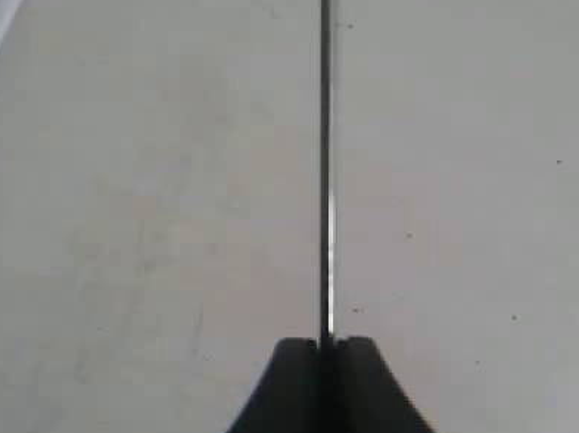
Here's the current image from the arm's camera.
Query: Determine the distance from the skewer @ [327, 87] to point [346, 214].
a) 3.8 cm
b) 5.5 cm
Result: a
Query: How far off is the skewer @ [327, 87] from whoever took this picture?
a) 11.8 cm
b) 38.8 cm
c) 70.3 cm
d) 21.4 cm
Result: d
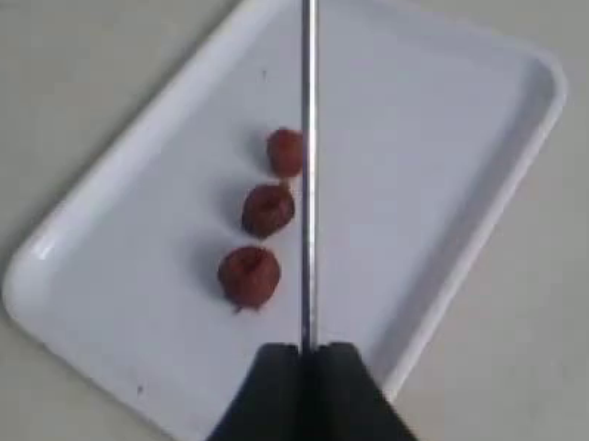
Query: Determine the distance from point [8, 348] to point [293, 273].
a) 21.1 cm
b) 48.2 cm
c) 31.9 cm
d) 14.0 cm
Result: d
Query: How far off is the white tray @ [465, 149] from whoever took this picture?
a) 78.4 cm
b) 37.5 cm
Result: b
